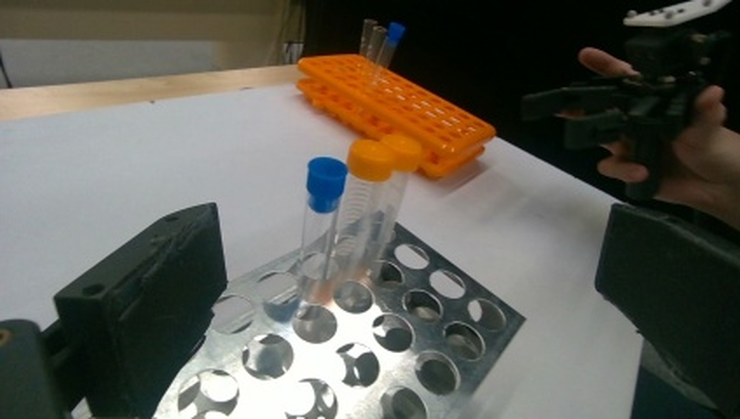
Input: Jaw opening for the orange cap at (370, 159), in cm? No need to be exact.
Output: 2cm wide.
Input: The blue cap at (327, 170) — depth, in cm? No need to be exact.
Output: Somewhere near 15cm.
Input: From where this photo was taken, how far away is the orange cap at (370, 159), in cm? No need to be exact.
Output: Maybe 16cm.
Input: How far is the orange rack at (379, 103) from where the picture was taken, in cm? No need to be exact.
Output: About 44cm from the camera.
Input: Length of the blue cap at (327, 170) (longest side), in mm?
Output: Estimated 22mm.
